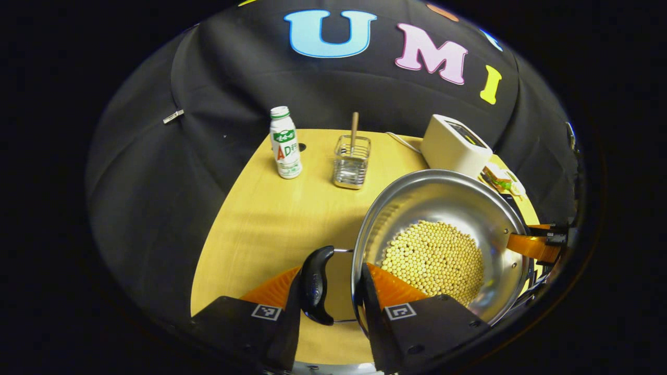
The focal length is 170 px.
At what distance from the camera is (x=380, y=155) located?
0.514m

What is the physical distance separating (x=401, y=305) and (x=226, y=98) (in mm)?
811

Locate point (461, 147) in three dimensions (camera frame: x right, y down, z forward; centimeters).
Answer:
(31.7, -12.2, 30.7)

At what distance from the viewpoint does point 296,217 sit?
0.337 meters

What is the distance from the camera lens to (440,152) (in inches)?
15.87

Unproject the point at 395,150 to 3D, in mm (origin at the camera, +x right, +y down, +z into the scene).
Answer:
(223, -163, 543)

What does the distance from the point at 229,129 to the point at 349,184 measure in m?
0.631

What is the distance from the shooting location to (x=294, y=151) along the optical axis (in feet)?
1.223

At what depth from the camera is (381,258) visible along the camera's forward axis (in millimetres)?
182

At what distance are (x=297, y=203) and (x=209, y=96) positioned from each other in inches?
25.75

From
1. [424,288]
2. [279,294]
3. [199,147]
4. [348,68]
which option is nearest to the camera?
[279,294]

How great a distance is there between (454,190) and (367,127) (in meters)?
0.587

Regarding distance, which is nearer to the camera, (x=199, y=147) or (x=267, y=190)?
(x=267, y=190)

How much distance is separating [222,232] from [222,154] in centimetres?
56.9

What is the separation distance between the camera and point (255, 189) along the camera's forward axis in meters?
0.391

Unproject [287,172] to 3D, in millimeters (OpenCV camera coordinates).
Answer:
(-112, -51, 401)

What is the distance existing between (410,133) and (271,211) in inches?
28.23

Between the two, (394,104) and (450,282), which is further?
(394,104)

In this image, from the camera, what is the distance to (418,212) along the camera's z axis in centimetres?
22.0

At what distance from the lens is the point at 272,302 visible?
73 millimetres

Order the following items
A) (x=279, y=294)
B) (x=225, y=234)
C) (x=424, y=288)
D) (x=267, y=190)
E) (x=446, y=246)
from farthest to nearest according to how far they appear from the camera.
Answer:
1. (x=267, y=190)
2. (x=225, y=234)
3. (x=446, y=246)
4. (x=424, y=288)
5. (x=279, y=294)

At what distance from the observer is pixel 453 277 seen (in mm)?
157

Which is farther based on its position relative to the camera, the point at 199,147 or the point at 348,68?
the point at 199,147
